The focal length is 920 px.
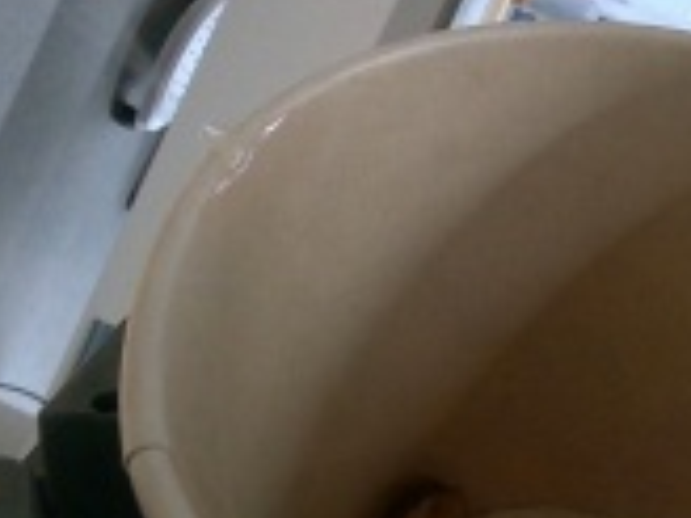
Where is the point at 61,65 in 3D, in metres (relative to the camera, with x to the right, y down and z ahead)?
(-0.508, -0.356, 1.763)

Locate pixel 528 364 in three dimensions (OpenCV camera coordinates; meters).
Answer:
(0.027, 0.015, 0.132)

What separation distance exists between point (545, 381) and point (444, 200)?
42mm

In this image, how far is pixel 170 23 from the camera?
82.22 inches

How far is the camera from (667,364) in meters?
0.122

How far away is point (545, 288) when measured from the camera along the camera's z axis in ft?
0.401

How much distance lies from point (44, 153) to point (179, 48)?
37.3cm

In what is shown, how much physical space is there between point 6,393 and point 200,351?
2211 mm

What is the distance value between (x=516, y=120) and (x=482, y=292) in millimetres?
28

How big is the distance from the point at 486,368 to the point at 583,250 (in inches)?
0.97

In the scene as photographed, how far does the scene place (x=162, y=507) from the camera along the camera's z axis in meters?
0.064

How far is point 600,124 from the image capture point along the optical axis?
0.332 feet

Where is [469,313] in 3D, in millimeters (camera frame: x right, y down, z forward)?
(17, 7, 122)

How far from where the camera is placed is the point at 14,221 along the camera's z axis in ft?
6.119

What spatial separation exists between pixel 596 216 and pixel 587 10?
1441 millimetres

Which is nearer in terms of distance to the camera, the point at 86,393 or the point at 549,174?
the point at 86,393

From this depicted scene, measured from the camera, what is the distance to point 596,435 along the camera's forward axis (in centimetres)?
13.8

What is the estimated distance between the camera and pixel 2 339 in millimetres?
2026

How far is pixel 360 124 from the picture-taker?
0.093m
